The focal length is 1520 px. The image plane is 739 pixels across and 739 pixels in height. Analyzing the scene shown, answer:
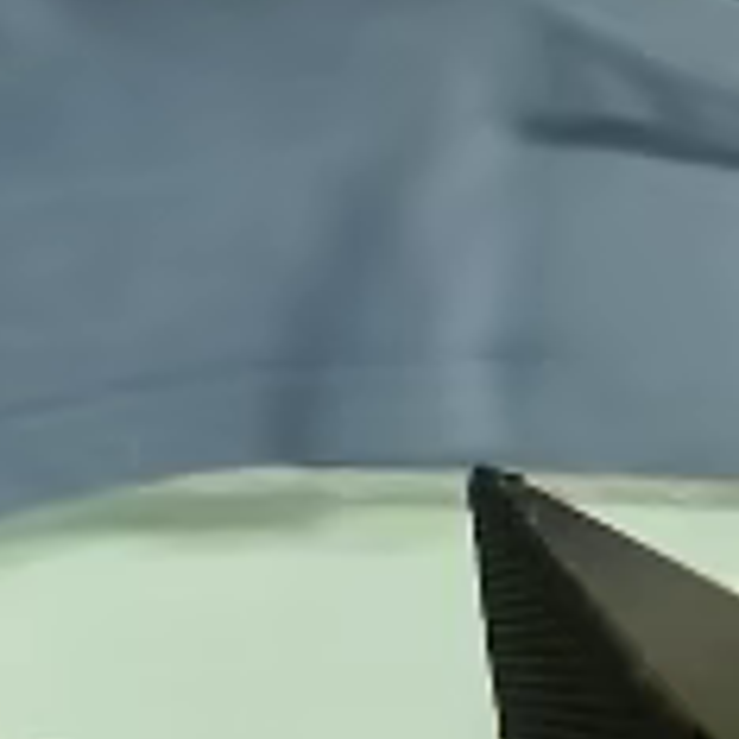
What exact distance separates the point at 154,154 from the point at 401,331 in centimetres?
7.6

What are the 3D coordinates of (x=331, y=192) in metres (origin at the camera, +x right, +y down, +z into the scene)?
(-0.009, -0.040, 0.344)

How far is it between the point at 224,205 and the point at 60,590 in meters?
0.09

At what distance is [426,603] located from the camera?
0.37 metres

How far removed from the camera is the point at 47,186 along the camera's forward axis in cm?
30.6

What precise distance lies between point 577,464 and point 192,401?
0.11 meters

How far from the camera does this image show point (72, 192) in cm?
30.9

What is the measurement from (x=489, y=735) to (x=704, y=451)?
96mm

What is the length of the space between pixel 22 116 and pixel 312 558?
0.12 m

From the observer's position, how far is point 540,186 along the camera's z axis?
1.237 ft

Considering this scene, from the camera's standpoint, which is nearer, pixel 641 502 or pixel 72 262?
pixel 72 262

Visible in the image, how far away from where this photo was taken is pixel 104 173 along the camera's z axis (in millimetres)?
313

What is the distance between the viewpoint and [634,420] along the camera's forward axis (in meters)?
0.40

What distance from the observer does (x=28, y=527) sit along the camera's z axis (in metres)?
0.31

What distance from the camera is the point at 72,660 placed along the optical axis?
32.2cm

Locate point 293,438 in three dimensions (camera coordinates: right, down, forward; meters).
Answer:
(-0.017, 0.016, 0.347)

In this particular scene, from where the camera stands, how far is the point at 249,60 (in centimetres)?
32.8

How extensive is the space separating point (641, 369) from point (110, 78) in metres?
0.17

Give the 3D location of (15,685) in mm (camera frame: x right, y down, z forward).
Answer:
(-74, 66, 316)
